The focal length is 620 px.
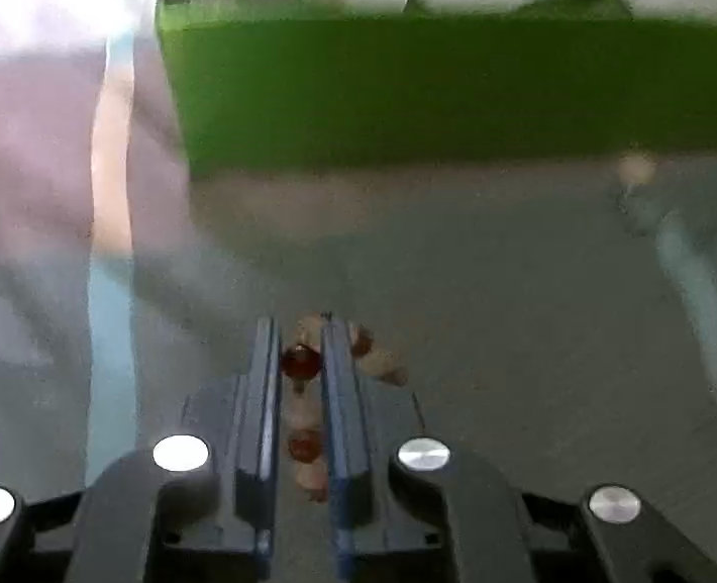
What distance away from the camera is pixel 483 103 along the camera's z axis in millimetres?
204

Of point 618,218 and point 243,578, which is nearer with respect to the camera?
point 243,578

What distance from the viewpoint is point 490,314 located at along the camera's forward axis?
202 mm

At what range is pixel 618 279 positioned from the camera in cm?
21.2

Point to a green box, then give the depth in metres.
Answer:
(498, 101), 0.204 metres

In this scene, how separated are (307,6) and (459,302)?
10.5 centimetres

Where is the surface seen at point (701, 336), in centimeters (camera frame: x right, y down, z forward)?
(12.4, 2.1, 20.2)

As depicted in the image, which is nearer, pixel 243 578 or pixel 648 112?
pixel 243 578

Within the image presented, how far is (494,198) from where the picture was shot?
0.23 m

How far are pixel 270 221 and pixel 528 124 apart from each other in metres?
0.10

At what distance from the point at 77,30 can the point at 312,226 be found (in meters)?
0.17

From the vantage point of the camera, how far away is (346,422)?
92mm

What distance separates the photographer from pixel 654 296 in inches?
8.23

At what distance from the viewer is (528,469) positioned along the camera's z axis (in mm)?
177

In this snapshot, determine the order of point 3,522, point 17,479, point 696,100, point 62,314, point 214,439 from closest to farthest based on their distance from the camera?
point 3,522
point 214,439
point 17,479
point 62,314
point 696,100

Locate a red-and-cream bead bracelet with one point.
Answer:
(300, 365)

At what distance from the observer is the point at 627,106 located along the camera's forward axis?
8.37 inches

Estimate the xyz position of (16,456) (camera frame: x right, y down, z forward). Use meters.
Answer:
(-0.100, 0.054, 0.164)
